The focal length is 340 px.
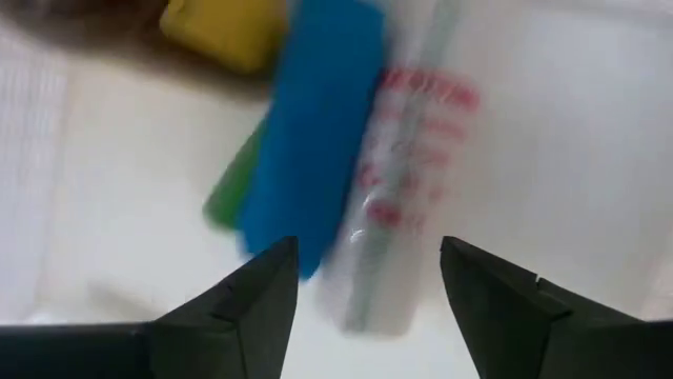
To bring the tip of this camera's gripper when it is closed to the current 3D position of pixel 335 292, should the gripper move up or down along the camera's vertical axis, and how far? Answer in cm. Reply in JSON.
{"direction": "down", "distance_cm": 2.3}

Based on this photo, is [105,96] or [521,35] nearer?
[521,35]

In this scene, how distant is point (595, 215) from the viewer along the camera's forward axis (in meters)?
0.15

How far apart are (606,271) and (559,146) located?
57 mm

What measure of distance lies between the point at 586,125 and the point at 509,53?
0.150ft

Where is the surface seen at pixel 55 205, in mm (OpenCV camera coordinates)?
(-195, 10, 228)

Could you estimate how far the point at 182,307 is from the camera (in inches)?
2.51

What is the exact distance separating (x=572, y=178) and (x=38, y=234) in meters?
0.32

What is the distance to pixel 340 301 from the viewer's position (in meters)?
0.14

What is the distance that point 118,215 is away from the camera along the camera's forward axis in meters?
0.22

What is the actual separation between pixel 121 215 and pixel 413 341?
19.3 cm

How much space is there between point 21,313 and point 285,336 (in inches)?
10.24

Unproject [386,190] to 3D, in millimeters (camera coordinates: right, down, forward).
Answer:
(17, 0, 137)

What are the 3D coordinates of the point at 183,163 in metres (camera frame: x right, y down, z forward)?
(-0.095, -0.016, 0.202)

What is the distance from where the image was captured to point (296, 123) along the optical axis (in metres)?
0.14

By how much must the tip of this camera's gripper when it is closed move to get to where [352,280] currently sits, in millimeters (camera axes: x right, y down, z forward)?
(-7, 18, 29)

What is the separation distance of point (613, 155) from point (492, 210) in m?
0.05

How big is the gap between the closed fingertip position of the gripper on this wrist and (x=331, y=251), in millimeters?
38

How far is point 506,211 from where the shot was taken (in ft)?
0.51

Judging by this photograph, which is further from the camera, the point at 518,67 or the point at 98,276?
the point at 98,276

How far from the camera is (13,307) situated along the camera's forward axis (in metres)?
0.23

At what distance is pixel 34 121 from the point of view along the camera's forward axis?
0.20 metres

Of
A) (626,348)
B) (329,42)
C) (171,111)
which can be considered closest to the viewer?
(626,348)

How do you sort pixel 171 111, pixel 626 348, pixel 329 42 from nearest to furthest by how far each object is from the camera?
1. pixel 626 348
2. pixel 329 42
3. pixel 171 111

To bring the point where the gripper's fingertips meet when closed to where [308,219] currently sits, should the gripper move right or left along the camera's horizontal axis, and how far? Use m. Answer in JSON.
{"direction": "left", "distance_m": 0.025}

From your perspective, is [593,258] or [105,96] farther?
[105,96]

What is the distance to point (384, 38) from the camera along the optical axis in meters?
0.14
